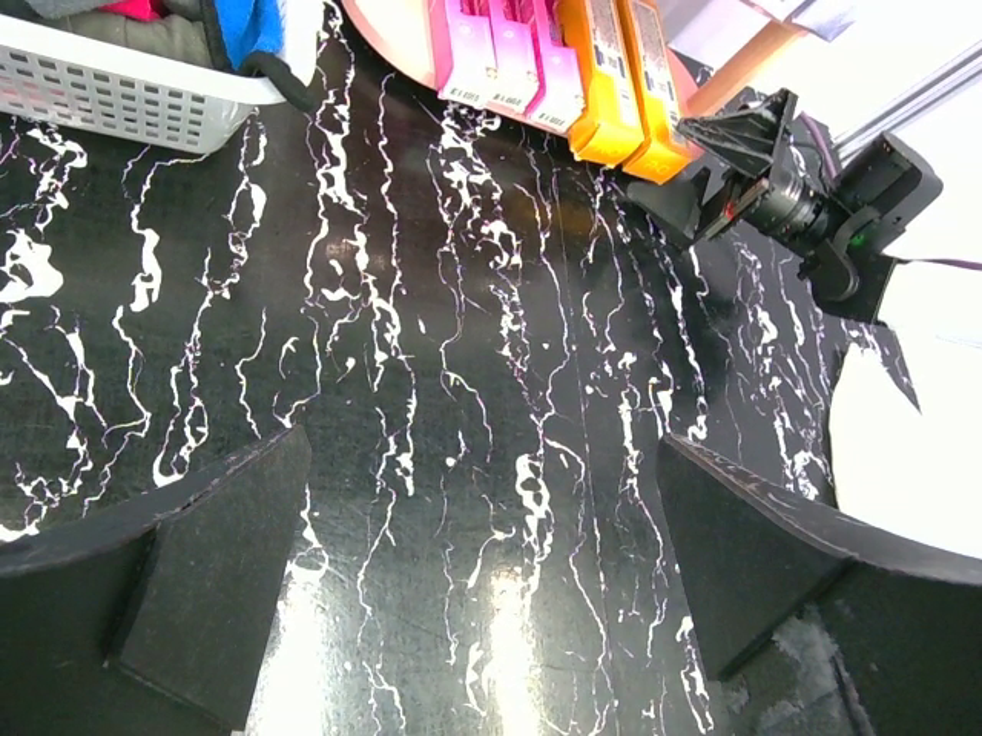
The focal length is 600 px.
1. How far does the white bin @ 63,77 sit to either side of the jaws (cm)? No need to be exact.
Estimate: 20 centimetres to the left.
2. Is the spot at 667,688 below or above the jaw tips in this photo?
The spot at 667,688 appears below the jaw tips in the photo.
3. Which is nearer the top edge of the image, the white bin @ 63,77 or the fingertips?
The white bin @ 63,77 is closer to the top edge than the fingertips.
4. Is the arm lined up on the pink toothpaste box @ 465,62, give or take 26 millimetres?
nope
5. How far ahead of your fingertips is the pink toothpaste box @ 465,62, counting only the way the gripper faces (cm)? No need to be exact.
The pink toothpaste box @ 465,62 is 37 centimetres ahead.
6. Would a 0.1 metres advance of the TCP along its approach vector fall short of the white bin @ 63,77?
yep
